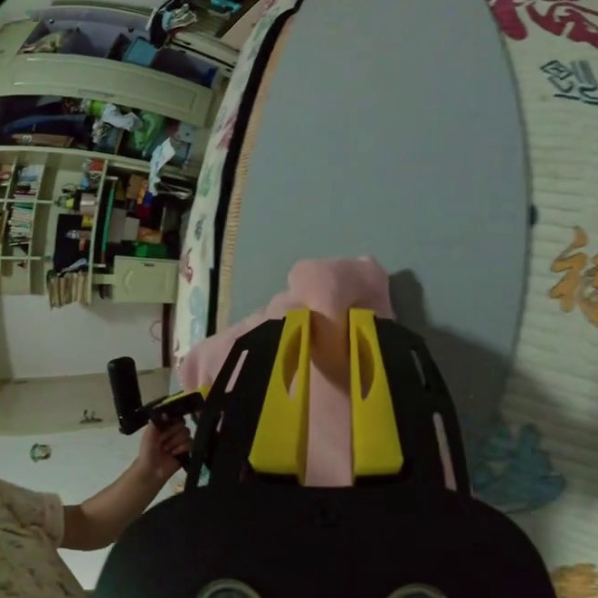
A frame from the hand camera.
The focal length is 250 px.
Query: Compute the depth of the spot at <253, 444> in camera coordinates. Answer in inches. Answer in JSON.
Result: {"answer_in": 2.4}
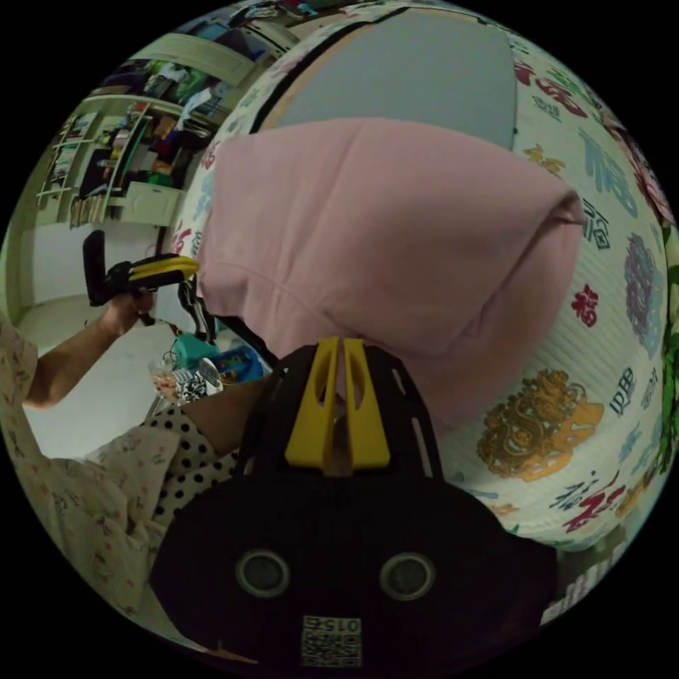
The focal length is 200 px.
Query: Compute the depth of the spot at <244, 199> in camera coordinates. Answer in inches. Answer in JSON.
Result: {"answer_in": 10.3}
